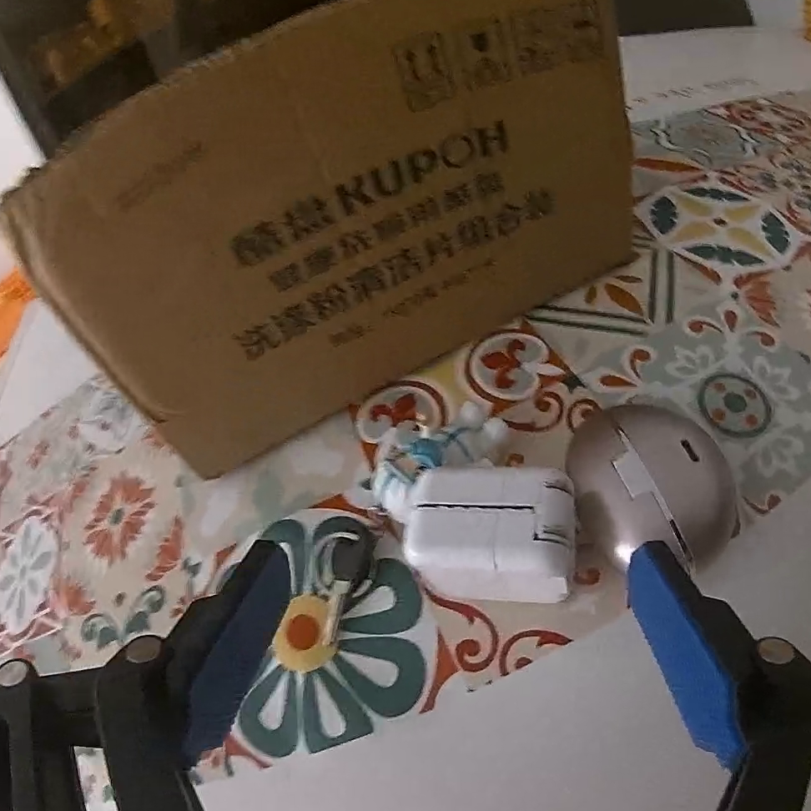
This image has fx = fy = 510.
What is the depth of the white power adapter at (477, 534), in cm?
13.3
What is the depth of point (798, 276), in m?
0.21
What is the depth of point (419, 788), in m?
0.12
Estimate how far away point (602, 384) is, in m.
0.20
